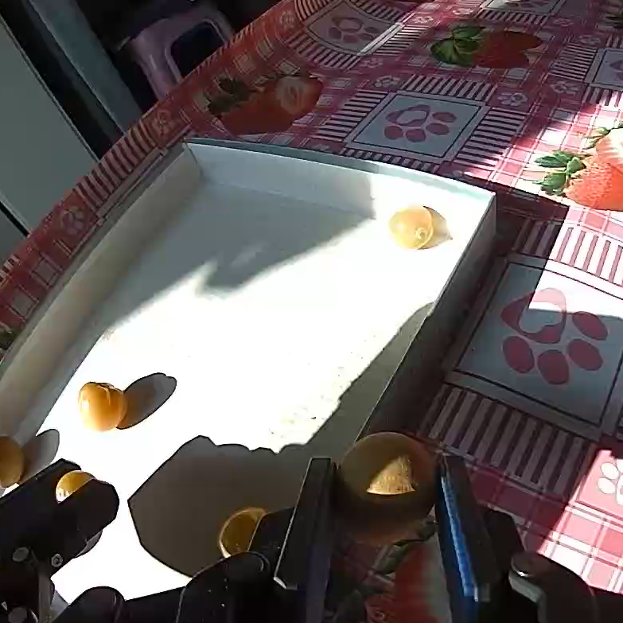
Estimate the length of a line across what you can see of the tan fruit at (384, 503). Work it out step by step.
Real size ≈ 2.8 cm
Edge pixels: (383, 544), (386, 432)
Apparent size = √((386 − 383)² + (544 − 432)²) = 112 px
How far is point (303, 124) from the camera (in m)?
0.32
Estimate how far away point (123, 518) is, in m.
0.19
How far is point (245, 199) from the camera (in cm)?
28.5
